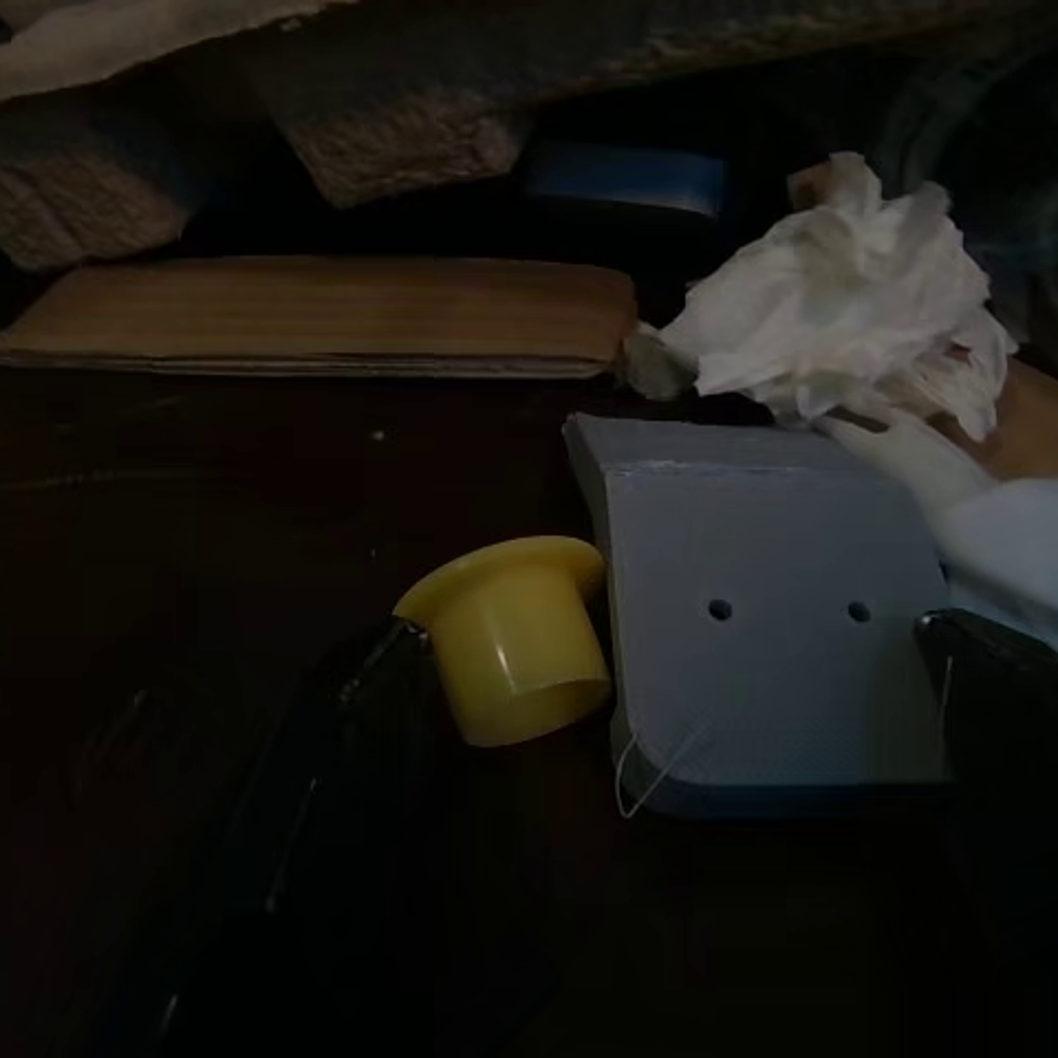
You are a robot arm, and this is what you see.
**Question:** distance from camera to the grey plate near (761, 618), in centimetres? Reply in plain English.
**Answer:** The grey plate near (761, 618) appears at a camera distance of 11.5 centimetres.

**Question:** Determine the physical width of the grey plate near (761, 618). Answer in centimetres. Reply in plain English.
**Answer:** In reality, the grey plate near (761, 618) is 4.5 centimetres wide.

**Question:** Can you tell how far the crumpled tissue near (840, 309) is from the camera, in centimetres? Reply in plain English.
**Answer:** Relative to the camera, the crumpled tissue near (840, 309) sits at a depth of 16.1 centimetres.

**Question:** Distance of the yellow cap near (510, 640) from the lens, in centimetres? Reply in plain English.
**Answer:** Looking through the camera, the yellow cap near (510, 640) is about 11.0 centimetres away.

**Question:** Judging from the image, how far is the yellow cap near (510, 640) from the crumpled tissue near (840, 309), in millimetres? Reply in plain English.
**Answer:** As the crow flies, the yellow cap near (510, 640) to the crumpled tissue near (840, 309) is 91 millimetres.

